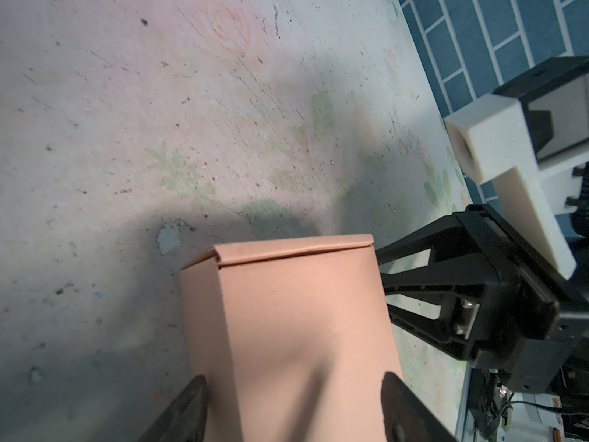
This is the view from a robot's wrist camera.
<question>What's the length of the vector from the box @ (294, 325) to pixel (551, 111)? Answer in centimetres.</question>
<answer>13.3 centimetres</answer>
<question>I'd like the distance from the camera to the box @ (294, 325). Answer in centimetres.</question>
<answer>9.8 centimetres</answer>
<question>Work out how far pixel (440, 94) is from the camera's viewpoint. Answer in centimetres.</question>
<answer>54.0 centimetres</answer>
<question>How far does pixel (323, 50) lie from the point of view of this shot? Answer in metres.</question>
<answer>0.254 metres</answer>
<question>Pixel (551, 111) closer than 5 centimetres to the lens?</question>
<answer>No</answer>
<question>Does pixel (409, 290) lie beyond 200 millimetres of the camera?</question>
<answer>No</answer>
